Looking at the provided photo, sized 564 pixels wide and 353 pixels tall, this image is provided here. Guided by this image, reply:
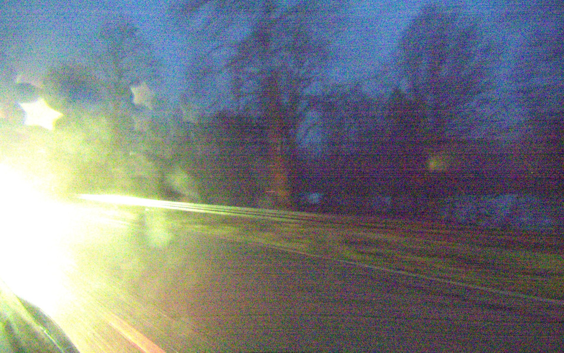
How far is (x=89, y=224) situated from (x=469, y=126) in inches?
1375

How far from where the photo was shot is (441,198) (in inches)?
1276

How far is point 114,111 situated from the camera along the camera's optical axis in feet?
94.8

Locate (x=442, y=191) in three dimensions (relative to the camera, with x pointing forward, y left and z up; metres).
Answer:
(32.28, -18.12, -1.76)

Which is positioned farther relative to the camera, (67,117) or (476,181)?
(67,117)

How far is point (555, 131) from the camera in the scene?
20.0 meters

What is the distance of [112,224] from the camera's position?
10682 mm

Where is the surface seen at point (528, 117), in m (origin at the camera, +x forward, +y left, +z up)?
(35.28, -30.17, 6.83)

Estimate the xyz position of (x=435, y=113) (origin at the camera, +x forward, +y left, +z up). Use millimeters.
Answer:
(37731, -20291, 7791)

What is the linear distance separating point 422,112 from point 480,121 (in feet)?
19.2

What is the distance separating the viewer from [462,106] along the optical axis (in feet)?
99.1

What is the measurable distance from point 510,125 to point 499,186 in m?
9.70

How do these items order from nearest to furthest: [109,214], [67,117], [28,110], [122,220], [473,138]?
[122,220]
[109,214]
[473,138]
[28,110]
[67,117]

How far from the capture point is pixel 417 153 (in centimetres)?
3445

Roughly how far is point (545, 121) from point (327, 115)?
27038mm

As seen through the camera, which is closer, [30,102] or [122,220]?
[122,220]

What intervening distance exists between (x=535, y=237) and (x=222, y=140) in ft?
50.3

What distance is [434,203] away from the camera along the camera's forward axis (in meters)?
31.4

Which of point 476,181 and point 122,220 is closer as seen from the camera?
point 122,220

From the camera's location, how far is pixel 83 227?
9.82 metres

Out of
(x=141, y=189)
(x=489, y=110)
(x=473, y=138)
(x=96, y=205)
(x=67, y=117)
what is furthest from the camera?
(x=141, y=189)

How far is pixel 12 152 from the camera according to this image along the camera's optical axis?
10.3ft

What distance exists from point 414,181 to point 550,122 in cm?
1510
